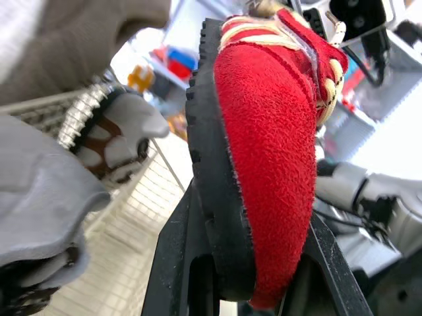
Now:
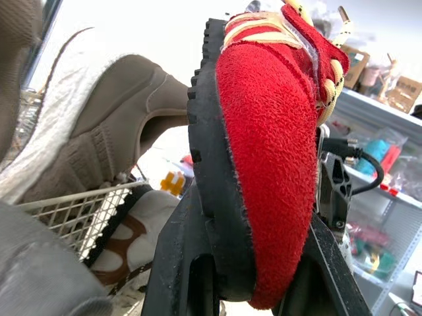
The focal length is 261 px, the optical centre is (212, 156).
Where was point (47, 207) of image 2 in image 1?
[26, 107]
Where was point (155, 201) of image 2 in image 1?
[129, 105]
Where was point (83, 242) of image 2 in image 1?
[60, 138]
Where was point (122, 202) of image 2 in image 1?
[97, 105]
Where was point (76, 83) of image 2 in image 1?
out of view
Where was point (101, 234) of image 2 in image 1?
[78, 133]
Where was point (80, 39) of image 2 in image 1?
out of view
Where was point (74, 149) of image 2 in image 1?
[43, 46]
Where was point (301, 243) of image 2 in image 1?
on the gripper
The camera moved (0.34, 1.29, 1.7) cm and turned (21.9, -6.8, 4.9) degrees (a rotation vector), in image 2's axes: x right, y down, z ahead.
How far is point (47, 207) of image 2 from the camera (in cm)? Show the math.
In image 1: (26, 107)
Lens distortion: small
Without the rotation = (26, 107) rotated by (-21.9, 6.8, -4.9) degrees = (68, 222)
Parallax in x = 68 − 47 = 21 px
Pixels from centre = 68 − 212 = -144 px
Depth = (focal length × move right − pixels from centre × move ahead) / parallax = (261 × 0.34 − (-144) × 1.7) / 21 = (88.74 − (-244.8)) / 21 = 333.54 / 21 = 15.9 cm
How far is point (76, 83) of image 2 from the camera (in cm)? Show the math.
In image 1: out of view, so can't triangulate
Estimated depth ≈ 20.4 cm
